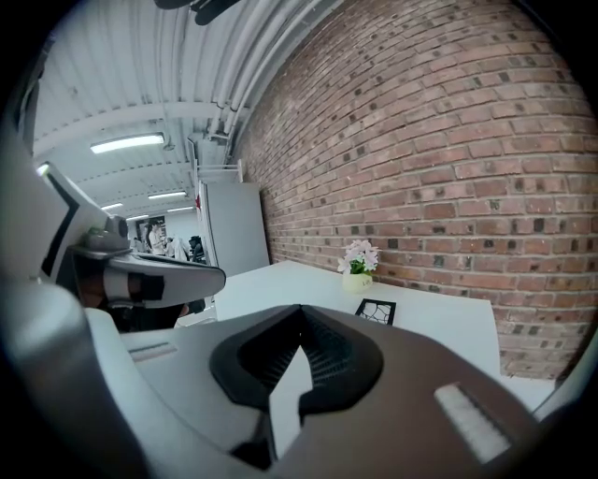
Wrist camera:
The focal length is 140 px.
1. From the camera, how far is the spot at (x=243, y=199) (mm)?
Roughly 1242 millimetres from the viewpoint.
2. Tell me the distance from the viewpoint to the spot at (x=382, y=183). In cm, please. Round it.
Roughly 49 centimetres.
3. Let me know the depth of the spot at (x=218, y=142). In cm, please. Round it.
The depth is 189 centimetres.
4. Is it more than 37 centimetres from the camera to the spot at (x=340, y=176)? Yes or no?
Yes.
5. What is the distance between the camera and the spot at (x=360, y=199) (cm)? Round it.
59 centimetres or so.
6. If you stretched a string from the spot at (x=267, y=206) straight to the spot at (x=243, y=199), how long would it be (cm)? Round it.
roughly 25 centimetres
